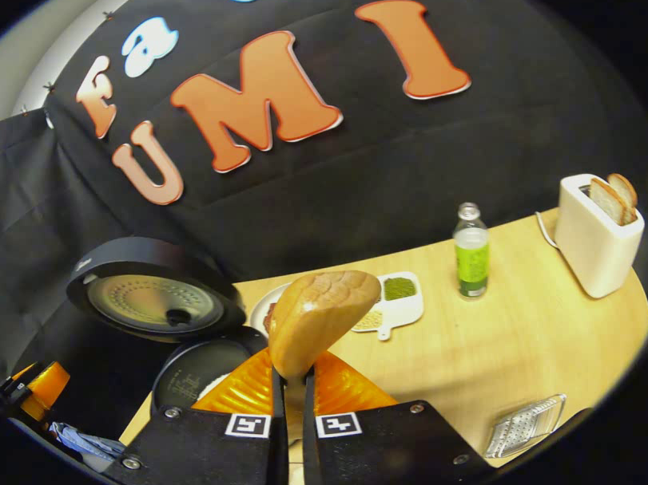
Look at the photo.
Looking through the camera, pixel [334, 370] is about 108 mm away.
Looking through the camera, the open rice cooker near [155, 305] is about 297 mm away.
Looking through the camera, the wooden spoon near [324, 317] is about 87 mm away.
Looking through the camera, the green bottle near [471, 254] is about 363 mm away.
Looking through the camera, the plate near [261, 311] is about 627 mm away.
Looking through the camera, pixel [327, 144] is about 543 mm away.
